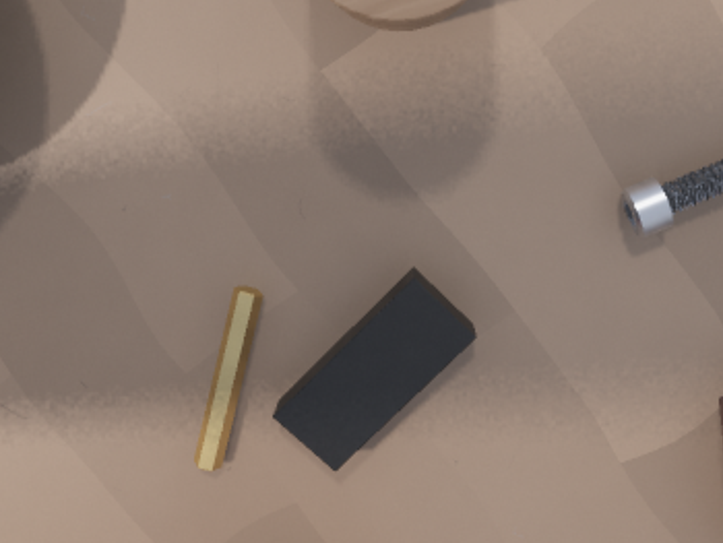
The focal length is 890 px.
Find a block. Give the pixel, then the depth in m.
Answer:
(374, 370), 0.265 m

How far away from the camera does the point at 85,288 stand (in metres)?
0.28

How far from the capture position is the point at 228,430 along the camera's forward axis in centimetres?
28.2

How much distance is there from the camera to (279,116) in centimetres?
26.4

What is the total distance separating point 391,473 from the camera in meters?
0.29

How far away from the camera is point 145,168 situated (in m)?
0.27

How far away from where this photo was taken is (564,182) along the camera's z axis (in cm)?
26.4

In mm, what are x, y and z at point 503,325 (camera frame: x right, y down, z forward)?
(44, 17, 275)

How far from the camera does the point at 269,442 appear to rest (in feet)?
0.94

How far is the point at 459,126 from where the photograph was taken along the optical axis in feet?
0.86
